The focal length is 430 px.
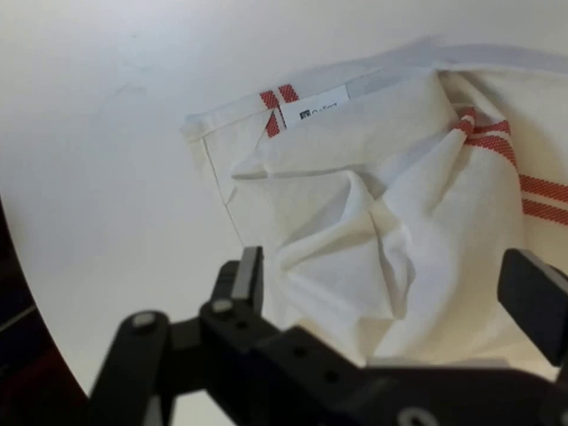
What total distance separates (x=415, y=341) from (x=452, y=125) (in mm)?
132

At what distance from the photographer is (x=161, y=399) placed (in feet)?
0.296

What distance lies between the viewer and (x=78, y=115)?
1.209ft

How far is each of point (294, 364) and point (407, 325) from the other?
18.8cm

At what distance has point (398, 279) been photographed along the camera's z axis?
10.50 inches

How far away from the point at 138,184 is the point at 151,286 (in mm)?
99

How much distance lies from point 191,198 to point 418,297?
19.9cm

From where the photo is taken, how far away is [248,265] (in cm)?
14.0

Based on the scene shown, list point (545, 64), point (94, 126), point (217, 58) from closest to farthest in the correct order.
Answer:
point (545, 64), point (217, 58), point (94, 126)

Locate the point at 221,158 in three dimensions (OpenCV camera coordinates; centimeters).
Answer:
(-4.9, -4.2, 34.1)

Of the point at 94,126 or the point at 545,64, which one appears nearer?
the point at 545,64

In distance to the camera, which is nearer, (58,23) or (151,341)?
(151,341)

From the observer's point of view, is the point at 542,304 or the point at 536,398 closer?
the point at 536,398

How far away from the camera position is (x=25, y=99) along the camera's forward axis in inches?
14.95

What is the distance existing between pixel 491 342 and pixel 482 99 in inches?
6.01

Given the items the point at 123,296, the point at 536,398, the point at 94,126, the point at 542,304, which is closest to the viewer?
the point at 536,398

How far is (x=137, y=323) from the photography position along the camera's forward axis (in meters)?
0.104

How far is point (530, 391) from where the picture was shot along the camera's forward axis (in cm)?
8.8

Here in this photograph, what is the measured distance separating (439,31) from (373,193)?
0.359 feet

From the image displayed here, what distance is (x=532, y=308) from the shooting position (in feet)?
0.452

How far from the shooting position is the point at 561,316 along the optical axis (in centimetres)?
12.4

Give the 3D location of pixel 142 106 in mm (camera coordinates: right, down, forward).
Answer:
(-111, -84, 348)

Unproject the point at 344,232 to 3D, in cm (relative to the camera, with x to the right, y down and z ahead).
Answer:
(3.9, 1.2, 27.8)
